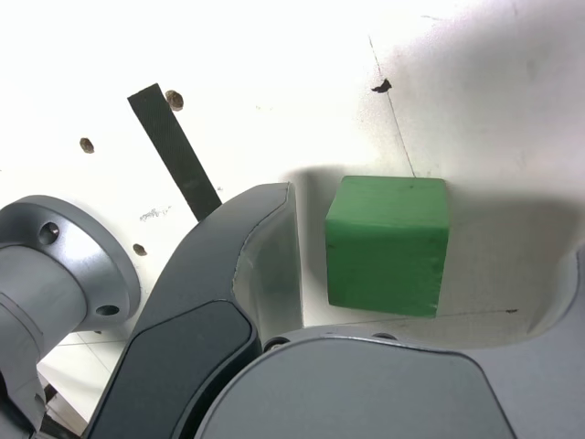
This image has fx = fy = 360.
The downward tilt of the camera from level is 55°.
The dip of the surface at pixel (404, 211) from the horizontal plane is 90°.
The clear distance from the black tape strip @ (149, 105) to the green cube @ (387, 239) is 6.5 centimetres.
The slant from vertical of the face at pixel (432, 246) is 87°.
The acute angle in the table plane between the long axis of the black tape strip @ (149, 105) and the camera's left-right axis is 65°.
